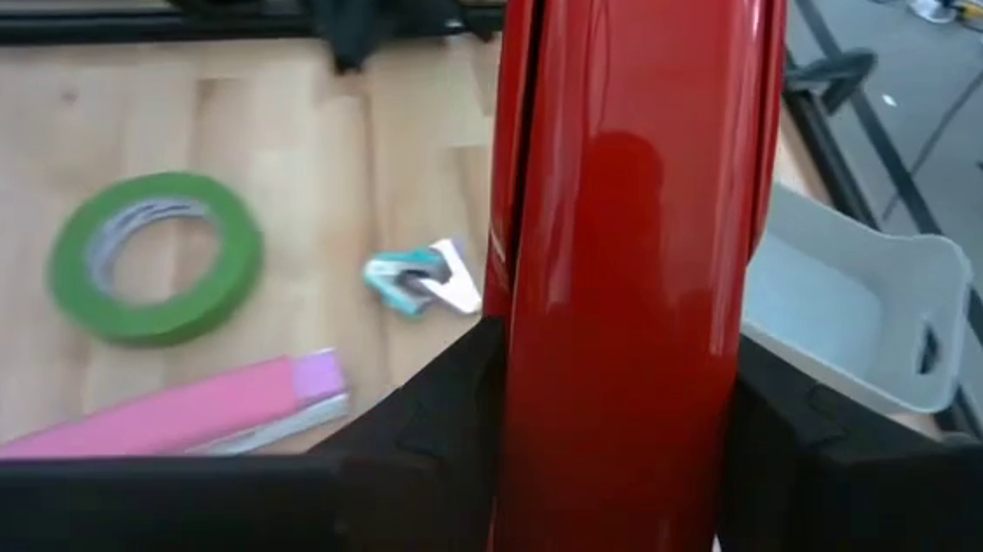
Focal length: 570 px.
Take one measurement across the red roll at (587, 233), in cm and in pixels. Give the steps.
Actual span ≈ 3.6 cm
Edge pixels: (493, 227), (752, 246)
Span in pixels = √((752 - 493)² + (246 - 227)²) = 260 px
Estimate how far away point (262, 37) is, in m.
0.492
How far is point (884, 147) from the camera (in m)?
1.714
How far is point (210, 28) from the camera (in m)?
0.478
